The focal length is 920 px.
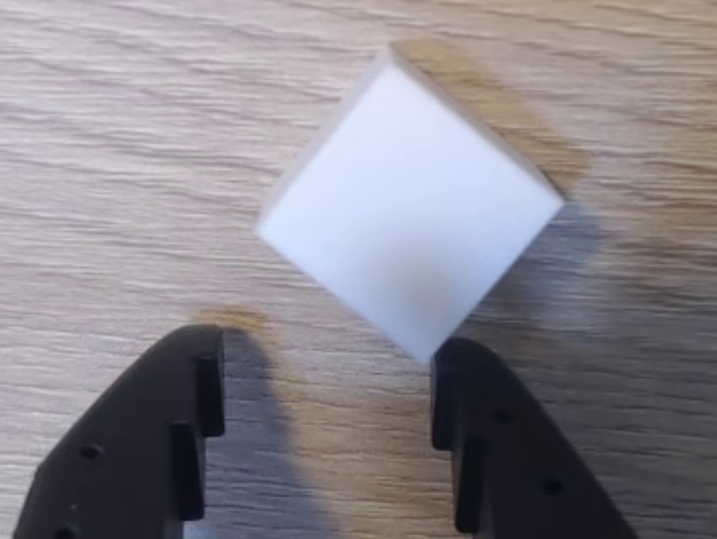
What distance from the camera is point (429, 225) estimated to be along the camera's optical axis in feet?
0.344

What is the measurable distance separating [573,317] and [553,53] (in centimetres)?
3.6

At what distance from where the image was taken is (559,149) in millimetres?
117

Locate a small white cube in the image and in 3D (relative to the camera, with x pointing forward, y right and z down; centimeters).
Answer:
(413,203), at (10.4, 0.6, -0.8)

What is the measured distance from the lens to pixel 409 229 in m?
0.105

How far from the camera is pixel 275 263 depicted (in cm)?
12.0

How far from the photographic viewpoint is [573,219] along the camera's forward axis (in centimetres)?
12.0

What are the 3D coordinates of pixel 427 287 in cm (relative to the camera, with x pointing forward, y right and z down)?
(10.6, 0.8, 0.2)

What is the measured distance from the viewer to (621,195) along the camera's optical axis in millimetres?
119

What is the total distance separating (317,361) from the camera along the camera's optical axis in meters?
0.124

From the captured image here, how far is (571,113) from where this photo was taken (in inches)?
4.55

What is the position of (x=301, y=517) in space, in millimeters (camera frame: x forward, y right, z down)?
(129, -8, 36)

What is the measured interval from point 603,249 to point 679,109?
0.022 metres

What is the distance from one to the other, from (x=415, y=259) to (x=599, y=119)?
0.108 feet
